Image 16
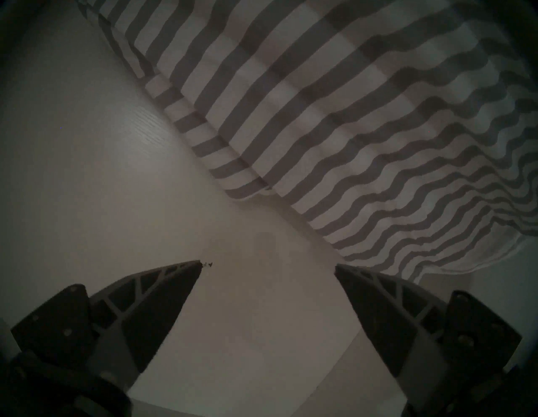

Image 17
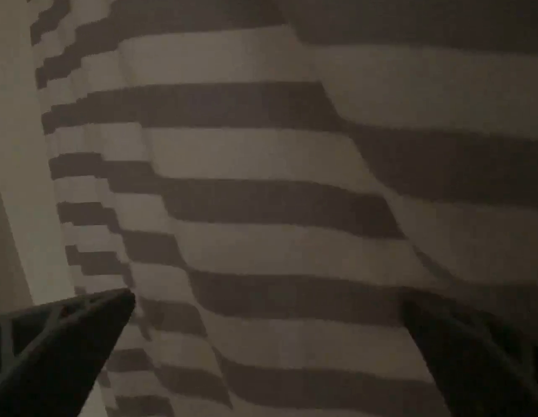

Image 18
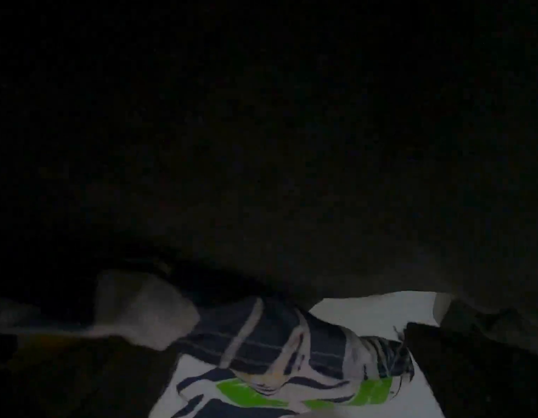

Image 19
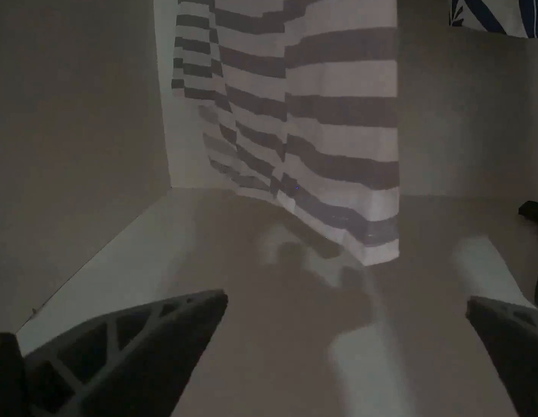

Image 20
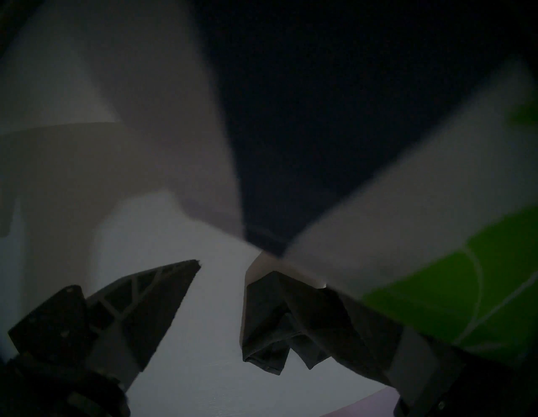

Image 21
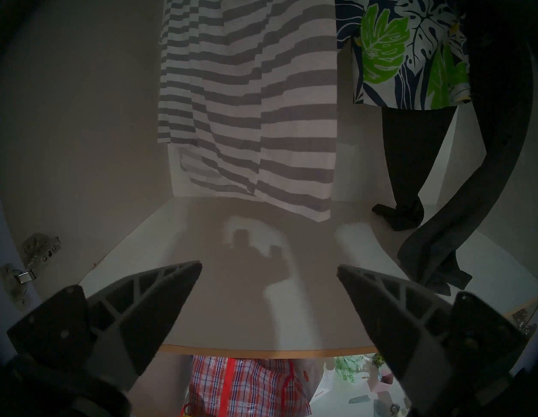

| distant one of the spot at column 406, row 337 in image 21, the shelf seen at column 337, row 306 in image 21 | the shelf seen at column 337, row 306 in image 21 |
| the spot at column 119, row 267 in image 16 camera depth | 27.2cm |
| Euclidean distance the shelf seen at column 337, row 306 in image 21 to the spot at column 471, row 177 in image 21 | 28.3cm |
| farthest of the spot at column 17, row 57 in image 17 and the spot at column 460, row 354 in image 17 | the spot at column 17, row 57 in image 17 |
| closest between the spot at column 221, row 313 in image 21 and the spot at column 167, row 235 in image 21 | the spot at column 221, row 313 in image 21 |
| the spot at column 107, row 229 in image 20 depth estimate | 27.3cm |
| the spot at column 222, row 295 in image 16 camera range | 33.2cm |
